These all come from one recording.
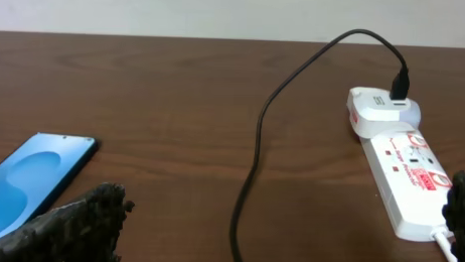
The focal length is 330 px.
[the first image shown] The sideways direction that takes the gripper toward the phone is left.
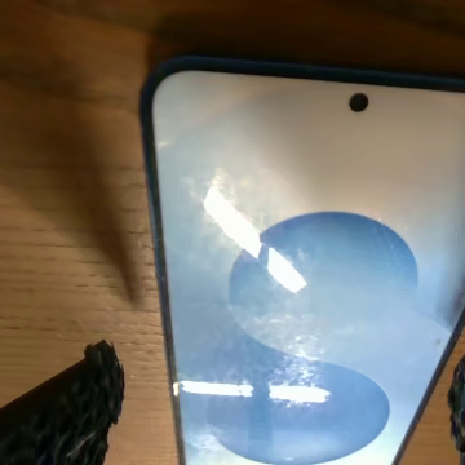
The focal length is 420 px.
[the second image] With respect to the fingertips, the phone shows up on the right side of the frame.
